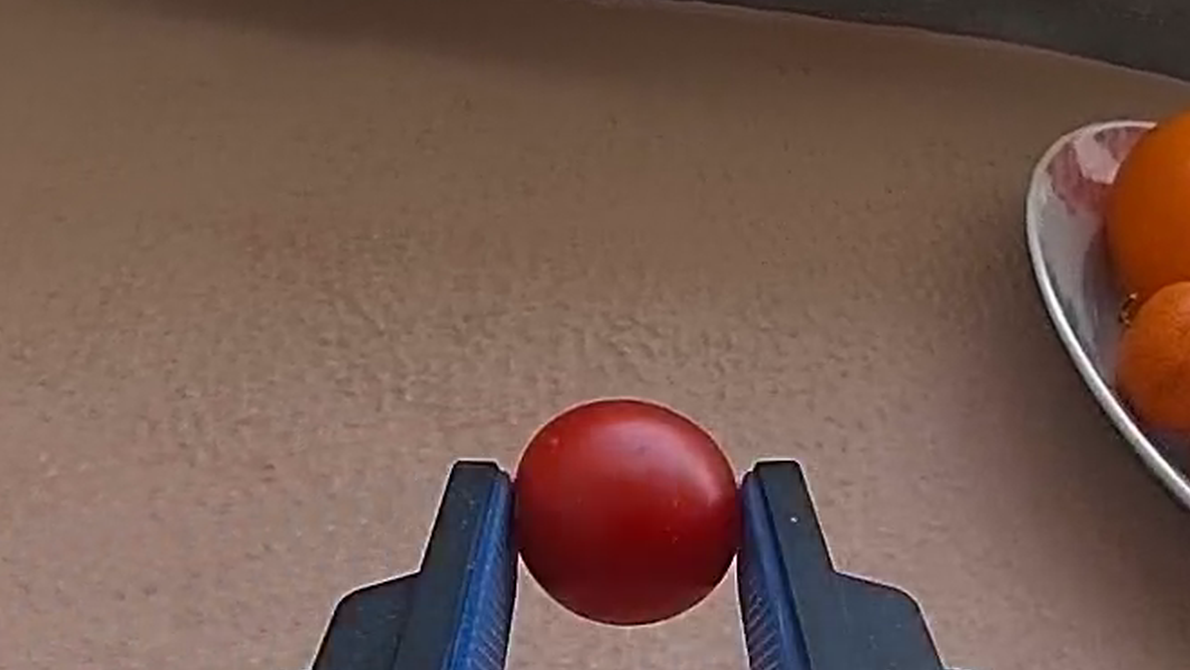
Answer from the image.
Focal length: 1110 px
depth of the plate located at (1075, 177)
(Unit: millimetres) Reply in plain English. From the viewpoint of this photo, the plate located at (1075, 177) is 300 mm away.
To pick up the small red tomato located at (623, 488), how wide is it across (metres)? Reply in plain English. The true width of the small red tomato located at (623, 488) is 0.024 m.
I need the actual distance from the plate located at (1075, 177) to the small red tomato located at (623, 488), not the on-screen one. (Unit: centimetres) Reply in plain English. distance from the plate located at (1075, 177) to the small red tomato located at (623, 488) is roughly 23.0 cm
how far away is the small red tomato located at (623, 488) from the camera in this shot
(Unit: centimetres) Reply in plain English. The small red tomato located at (623, 488) appears at a camera distance of 11.3 cm.
